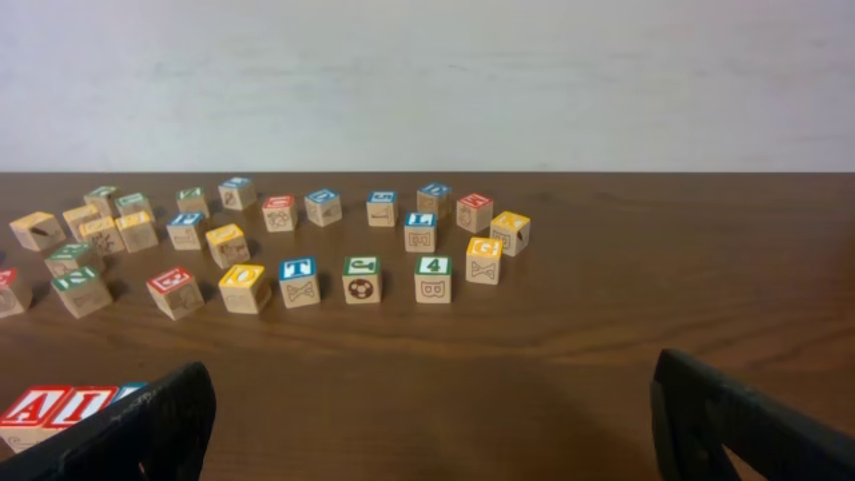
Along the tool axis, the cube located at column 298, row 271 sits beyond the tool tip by 25.2 cm.
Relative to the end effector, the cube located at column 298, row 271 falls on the left.
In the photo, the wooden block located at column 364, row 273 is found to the left of the gripper.
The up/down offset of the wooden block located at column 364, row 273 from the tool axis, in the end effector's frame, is 10.8 cm down.
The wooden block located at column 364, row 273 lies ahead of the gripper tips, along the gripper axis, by 25.0 cm.
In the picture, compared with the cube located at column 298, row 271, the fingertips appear lower.
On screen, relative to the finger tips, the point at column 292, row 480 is lower.
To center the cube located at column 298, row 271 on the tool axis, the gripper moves 10.8 cm left and 10.8 cm down.
